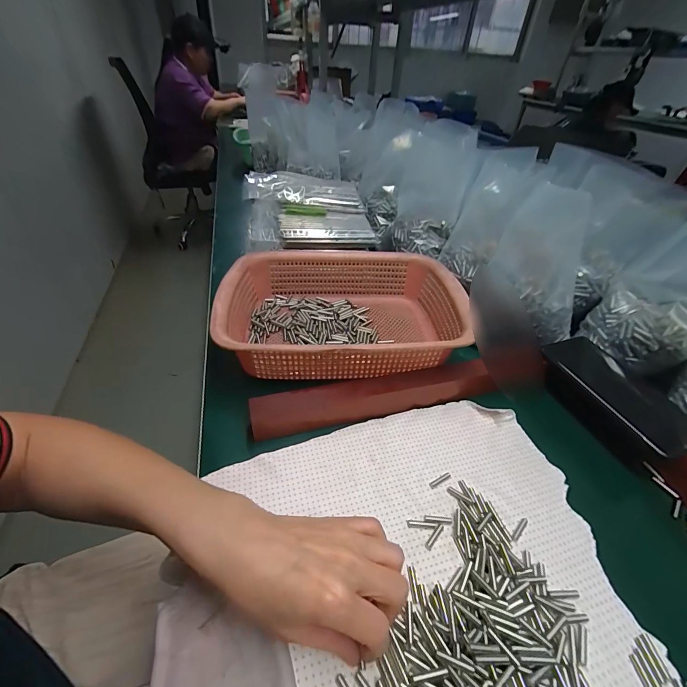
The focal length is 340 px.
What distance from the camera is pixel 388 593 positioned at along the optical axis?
20.3cm

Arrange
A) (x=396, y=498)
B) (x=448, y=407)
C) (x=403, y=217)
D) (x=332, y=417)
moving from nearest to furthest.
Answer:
(x=396, y=498) < (x=332, y=417) < (x=448, y=407) < (x=403, y=217)

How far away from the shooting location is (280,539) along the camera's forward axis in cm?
20.6

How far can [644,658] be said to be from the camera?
0.226m

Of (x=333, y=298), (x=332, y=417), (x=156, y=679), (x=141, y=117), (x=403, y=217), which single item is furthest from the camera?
(x=141, y=117)

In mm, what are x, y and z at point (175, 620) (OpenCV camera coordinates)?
(-111, 183, 223)

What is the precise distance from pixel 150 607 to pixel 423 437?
1.018 ft

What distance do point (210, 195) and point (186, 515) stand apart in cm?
229.1

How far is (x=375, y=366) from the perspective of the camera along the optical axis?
377mm

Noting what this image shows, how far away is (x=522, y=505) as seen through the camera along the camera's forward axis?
0.304 m

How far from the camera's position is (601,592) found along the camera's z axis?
25.5 cm

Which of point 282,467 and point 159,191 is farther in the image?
point 159,191

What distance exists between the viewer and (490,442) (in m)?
0.356

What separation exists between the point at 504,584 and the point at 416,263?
395 mm

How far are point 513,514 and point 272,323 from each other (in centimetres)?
34.4

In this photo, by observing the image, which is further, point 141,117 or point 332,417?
point 141,117

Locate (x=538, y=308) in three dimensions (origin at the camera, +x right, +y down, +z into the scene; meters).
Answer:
(0.235, -0.043, 0.406)

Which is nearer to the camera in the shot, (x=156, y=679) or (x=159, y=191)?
(x=156, y=679)

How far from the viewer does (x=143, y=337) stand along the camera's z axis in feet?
5.670

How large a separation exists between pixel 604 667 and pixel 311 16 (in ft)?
5.125

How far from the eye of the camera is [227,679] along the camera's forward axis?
8.01 inches

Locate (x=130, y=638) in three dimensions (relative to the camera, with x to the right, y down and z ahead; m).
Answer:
(-0.197, 0.272, 0.312)

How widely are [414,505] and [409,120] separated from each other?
0.793 meters
